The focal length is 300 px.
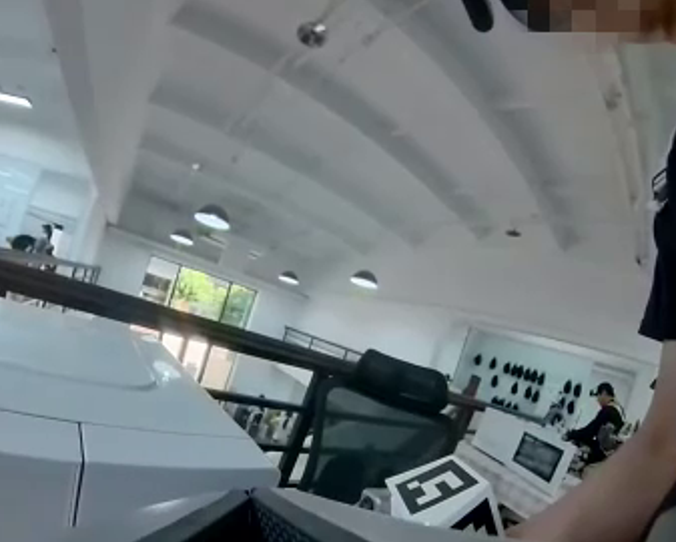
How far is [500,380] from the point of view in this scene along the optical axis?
5.668m

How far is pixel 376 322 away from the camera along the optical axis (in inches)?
238.77

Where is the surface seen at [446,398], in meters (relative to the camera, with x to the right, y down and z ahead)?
(0.401, 0.431, 1.027)

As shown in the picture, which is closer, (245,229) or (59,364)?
(59,364)

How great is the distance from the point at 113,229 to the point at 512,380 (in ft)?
27.243

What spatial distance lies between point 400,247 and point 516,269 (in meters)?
2.204

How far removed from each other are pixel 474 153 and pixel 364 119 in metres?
1.372

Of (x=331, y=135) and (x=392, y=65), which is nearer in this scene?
(x=392, y=65)

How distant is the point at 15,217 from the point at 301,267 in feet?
17.315

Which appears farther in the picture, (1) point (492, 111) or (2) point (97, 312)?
(1) point (492, 111)

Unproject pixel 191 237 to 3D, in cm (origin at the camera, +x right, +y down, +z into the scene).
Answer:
(-275.9, -72.5, 541.3)

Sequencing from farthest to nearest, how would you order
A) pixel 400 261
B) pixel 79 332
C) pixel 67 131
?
1. pixel 400 261
2. pixel 67 131
3. pixel 79 332

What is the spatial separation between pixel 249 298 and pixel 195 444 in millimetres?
6028

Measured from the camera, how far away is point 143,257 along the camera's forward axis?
16.668ft

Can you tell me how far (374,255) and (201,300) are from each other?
363.5 cm

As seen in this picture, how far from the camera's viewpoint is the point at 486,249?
5612 millimetres

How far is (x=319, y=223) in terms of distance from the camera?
611.1cm

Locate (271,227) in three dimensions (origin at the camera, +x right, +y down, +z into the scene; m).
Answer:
(-1.287, -0.886, 6.017)

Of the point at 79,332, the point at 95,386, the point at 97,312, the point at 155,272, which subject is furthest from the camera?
the point at 155,272

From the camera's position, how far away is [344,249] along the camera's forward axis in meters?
6.335

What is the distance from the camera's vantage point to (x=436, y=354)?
228.68 inches

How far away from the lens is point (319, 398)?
3.477ft

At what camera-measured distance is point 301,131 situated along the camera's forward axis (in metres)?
4.014
